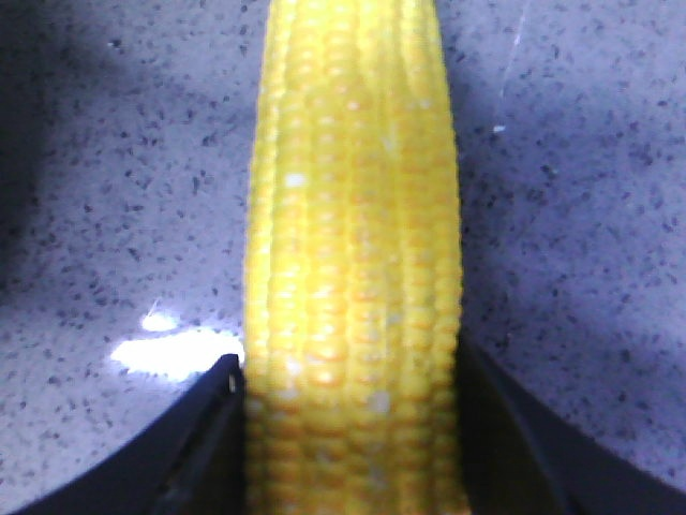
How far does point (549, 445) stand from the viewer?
0.072 m

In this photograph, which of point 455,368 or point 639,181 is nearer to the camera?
point 455,368

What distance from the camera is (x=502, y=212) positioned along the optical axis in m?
0.150

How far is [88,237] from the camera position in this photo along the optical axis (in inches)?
5.98

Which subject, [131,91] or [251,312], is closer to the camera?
[251,312]

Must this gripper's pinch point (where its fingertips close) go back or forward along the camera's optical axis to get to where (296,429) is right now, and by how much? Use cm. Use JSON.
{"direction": "back", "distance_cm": 2.3}

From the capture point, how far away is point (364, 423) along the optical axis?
93 mm

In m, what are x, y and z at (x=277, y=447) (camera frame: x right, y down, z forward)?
(-0.011, 0.036, 0.093)

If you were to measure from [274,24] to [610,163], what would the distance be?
0.329 ft

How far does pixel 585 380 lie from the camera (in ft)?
0.485

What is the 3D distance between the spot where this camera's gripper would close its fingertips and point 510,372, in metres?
0.054

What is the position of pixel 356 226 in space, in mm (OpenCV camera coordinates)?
(3, -3, 98)

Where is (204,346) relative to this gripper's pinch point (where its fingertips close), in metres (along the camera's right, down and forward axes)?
(-0.041, -0.003, 0.033)

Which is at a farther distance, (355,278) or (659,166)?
(659,166)

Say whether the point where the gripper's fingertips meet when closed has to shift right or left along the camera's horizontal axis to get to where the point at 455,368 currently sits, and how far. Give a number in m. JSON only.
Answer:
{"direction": "right", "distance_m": 0.019}

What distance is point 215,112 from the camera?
153mm

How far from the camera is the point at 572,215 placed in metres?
0.150

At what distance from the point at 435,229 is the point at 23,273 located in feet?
0.393

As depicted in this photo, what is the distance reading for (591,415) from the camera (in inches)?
5.80

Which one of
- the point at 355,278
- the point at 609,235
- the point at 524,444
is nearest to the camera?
the point at 524,444

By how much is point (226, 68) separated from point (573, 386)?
13.3 centimetres

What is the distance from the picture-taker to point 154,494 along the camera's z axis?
0.214ft

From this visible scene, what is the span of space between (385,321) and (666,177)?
0.343ft

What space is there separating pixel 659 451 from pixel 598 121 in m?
0.093

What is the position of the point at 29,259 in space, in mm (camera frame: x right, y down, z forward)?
(-89, 4, 152)

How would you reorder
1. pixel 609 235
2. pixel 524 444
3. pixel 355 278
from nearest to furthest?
pixel 524 444, pixel 355 278, pixel 609 235

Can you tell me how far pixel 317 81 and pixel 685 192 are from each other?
0.370 feet
